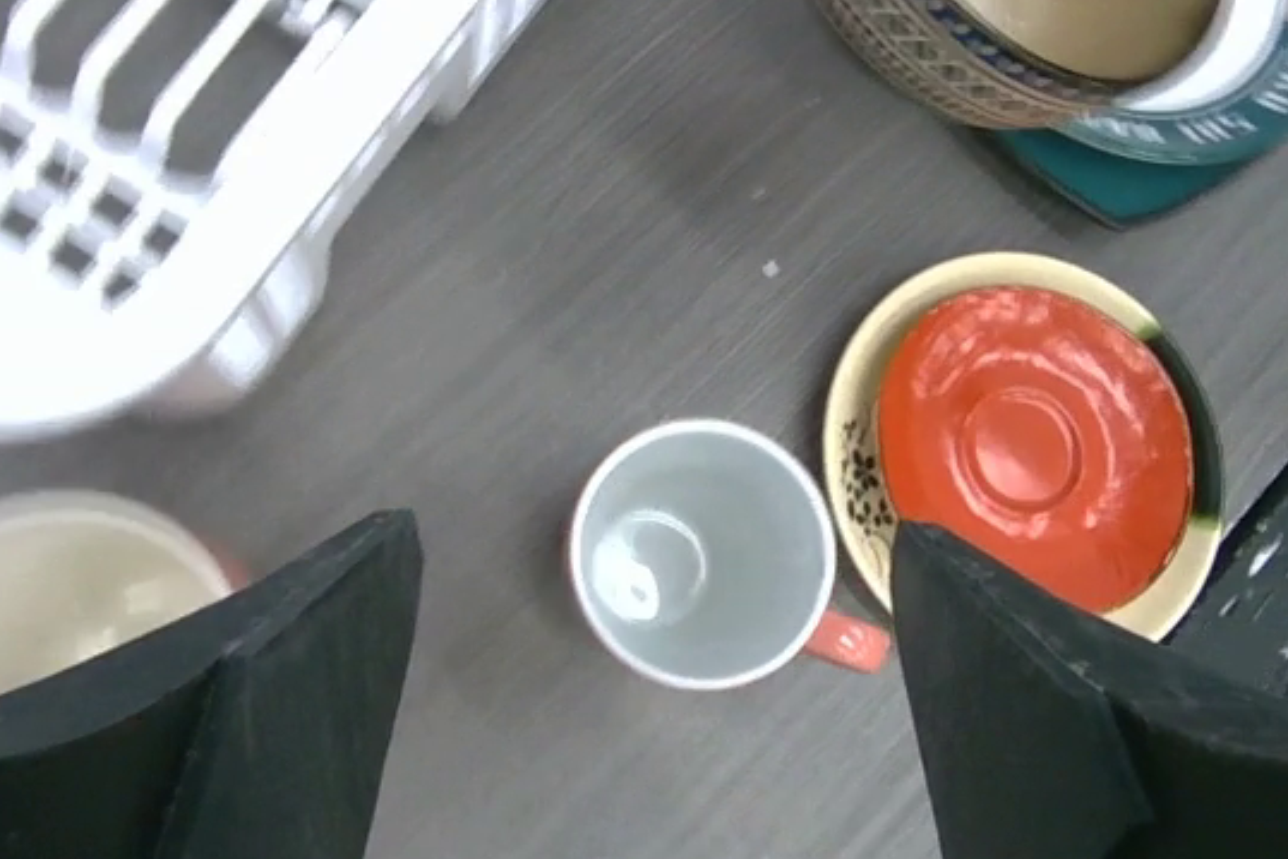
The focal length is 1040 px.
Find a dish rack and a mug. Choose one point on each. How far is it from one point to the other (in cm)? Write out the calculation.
Dish rack: pixel (58, 58), depth ~ 33.6 cm
Mug: pixel (701, 524), depth ~ 33.5 cm
Offset in the image plane ~ 26.0 cm
Depth offset = 33.6 - 33.5 = 0.1 cm
Distance = sqrt(offset in the image plane**2 + depth offset**2) = sqrt(26.0**2 + 0.1**2) = 26.0 cm
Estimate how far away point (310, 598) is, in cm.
10.6
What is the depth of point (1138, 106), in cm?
39.6
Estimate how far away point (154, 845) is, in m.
0.074
